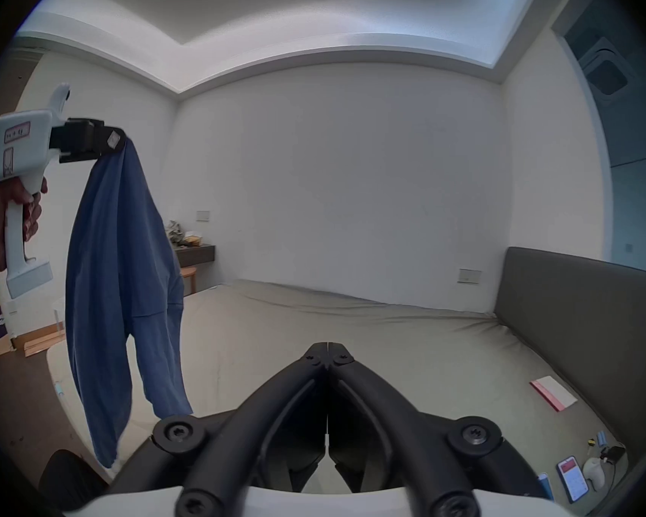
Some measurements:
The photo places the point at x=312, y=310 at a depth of 120 cm.
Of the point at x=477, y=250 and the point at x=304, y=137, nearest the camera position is the point at x=477, y=250.
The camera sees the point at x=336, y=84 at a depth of 131 cm.
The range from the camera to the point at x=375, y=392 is 7 cm.
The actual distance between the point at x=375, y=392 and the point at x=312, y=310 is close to 116 cm.
